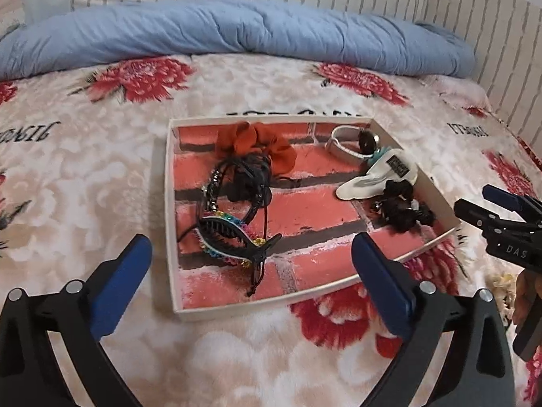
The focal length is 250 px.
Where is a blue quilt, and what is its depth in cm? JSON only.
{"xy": [108, 34], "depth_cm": 51.6}
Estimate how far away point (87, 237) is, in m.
0.20
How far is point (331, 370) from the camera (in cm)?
13.6
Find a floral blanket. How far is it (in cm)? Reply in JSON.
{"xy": [48, 171], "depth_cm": 25.1}
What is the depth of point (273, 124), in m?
0.34
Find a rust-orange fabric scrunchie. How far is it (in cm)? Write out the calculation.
Location: (238, 139)
Opposite edges: (218, 131), (295, 158)
Size in pixels = √((295 − 218)² + (158 − 131)²) = 82 px
Actual size ≈ 9.3 cm
Depth = focal length × actual size / size in pixels = 250 × 9.3 / 82 = 28.4 cm
